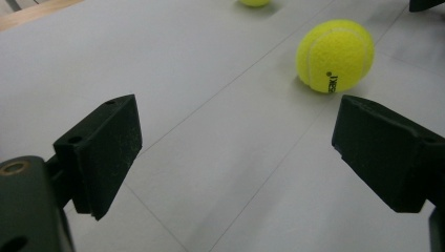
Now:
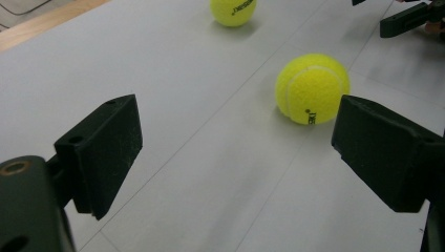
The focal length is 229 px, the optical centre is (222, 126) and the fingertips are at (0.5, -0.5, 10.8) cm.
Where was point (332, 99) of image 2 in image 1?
[355, 61]
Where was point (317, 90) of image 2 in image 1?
[340, 51]
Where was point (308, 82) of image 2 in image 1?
[331, 43]
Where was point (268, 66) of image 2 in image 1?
[288, 42]
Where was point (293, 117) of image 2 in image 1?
[313, 83]
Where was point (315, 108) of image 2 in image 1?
[337, 71]
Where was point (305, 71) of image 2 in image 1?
[329, 33]
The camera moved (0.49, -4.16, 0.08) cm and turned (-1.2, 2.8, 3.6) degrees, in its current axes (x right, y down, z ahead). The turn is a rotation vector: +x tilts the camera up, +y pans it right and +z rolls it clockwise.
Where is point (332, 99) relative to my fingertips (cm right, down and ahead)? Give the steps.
Match in image 1: (355, 61)
Lens distortion: small
With the camera's turn undone = (355, 61) rotated by (1.2, -2.8, -3.6) degrees = (337, 50)
Parallax in y = 50 - 99 = -49 px
Pixels from centre = 50 - 126 = -76 px
Depth = (focal length * move down - pixels from centre * move ahead) / parallax = (229 * (-4.16) - (-76) * 0.08) / (-49) = (-952.64 - (-6.08)) / (-49) = -946.56 / (-49) = 19.3 cm
Right of the camera = (x - centre x) * depth / focal length = (332 - 222) * 19.3 / 229 = 9.3 cm
Down from the camera = (y - centre y) * depth / focal length = (99 - 126) * 19.3 / 229 = -2.3 cm
Offset = (right, down, depth) - fingertips = (9.3, -2.3, 19.3) - (0.5, -0.5, 10.8) = (8.8, -1.8, 8.5) cm
Is that point where the fingertips would close? no
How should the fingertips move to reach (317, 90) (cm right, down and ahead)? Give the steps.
Match in image 1: (340, 51)
Lens distortion: small
With the camera's turn undone = (340, 51) rotated by (1.2, -2.8, -3.6) degrees = (322, 41)
Parallax in y = 41 - 90 = -49 px
Pixels from centre = 41 - 126 = -85 px
Depth = (focal length * move down - pixels from centre * move ahead) / parallax = (229 * (-4.16) - (-85) * 0.08) / (-49) = (-952.64 - (-6.8)) / (-49) = -945.84 / (-49) = 19.3 cm
Right of the camera = (x - centre x) * depth / focal length = (317 - 222) * 19.3 / 229 = 8.0 cm
Down from the camera = (y - centre y) * depth / focal length = (90 - 126) * 19.3 / 229 = -3.0 cm
Offset = (right, down, depth) - fingertips = (8.0, -3.0, 19.3) - (0.5, -0.5, 10.8) = (7.5, -2.5, 8.5) cm
Is that point where the fingertips would close? no
